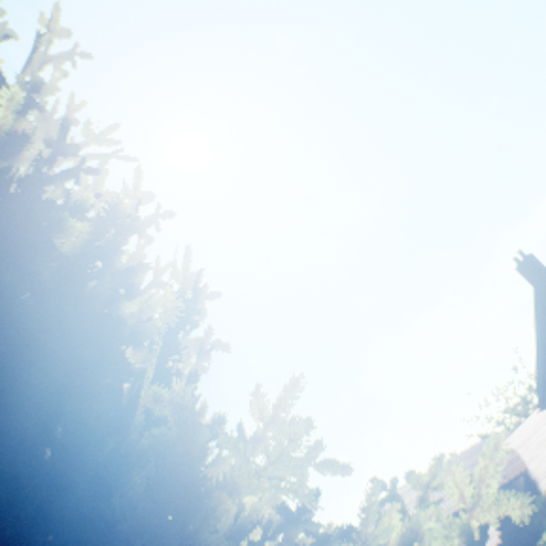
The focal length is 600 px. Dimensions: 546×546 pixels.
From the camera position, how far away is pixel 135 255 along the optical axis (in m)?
4.87

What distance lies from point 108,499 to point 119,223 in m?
2.37

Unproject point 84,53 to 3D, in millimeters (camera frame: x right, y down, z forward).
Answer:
(-2044, -2416, 6675)

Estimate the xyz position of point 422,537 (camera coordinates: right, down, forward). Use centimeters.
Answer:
(68, 117, 272)

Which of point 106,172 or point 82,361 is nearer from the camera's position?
point 82,361

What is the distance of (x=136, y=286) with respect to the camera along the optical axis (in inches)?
194

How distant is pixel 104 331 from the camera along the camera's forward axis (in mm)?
3259

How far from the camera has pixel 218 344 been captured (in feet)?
16.5

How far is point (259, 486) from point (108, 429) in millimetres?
1425

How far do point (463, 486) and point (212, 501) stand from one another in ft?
5.11

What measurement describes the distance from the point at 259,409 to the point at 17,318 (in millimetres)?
1497

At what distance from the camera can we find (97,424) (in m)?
2.90

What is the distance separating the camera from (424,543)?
8.99 ft

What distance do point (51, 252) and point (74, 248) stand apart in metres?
0.85

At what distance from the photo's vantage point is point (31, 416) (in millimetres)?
2909

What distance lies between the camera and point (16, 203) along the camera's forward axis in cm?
332

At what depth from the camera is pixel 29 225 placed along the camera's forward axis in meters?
3.11

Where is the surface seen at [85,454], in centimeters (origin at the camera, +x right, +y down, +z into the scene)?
(-85, 83, 290)

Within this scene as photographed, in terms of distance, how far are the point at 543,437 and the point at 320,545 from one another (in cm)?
3585
